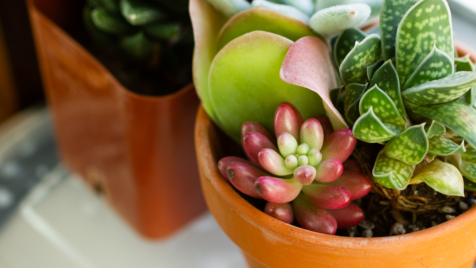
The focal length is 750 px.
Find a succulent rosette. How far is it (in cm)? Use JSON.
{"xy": [300, 171], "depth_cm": 22.9}
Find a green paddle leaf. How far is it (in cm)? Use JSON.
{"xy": [463, 124], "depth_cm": 21.9}
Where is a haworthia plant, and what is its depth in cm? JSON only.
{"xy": [427, 100], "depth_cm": 22.6}
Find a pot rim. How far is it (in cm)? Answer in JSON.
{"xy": [339, 240], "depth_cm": 23.0}
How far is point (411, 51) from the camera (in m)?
0.237
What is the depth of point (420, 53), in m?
0.237
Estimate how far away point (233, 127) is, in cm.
27.5
